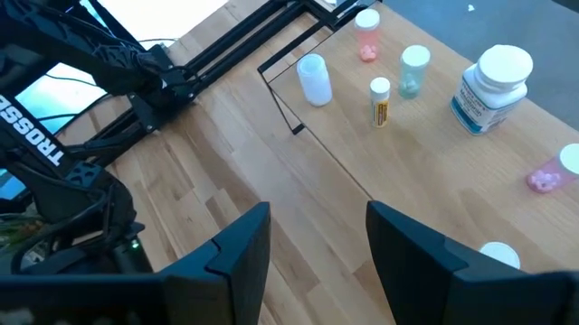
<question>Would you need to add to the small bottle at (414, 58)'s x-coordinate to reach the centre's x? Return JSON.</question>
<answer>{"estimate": "no"}</answer>
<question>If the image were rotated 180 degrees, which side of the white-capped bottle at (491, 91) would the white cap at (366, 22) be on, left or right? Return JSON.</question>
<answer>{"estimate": "right"}</answer>
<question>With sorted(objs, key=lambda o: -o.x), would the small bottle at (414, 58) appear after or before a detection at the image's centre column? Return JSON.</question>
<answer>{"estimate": "before"}</answer>
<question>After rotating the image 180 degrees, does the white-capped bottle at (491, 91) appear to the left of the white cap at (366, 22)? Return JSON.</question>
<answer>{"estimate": "yes"}</answer>
